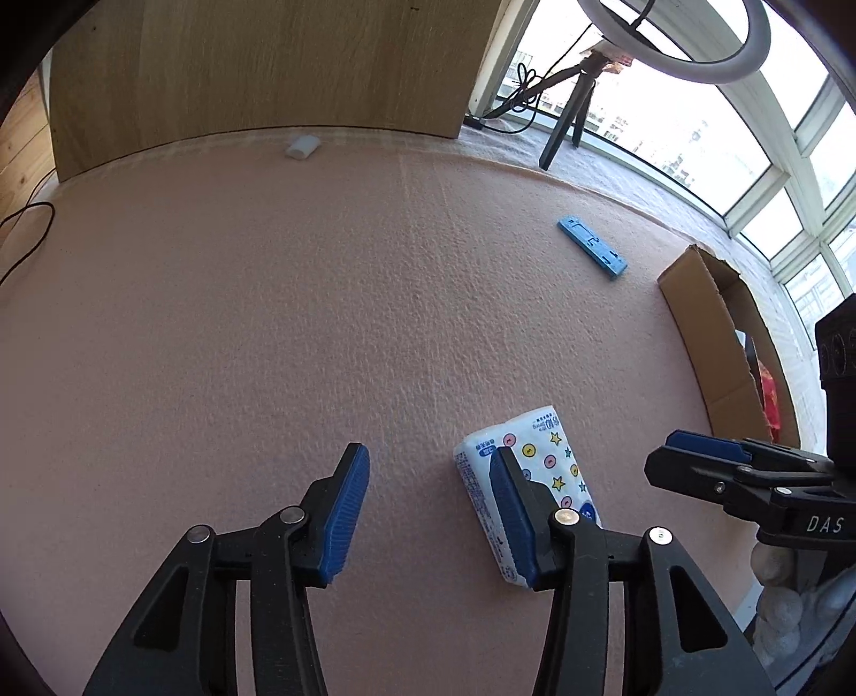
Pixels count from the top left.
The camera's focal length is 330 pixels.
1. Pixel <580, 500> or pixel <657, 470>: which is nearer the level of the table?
pixel <580, 500>
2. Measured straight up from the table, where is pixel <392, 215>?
0.0 cm
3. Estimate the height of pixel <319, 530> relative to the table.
6.8 cm
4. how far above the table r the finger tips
2.7 cm
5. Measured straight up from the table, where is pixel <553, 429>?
2.7 cm
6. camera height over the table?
15.5 cm
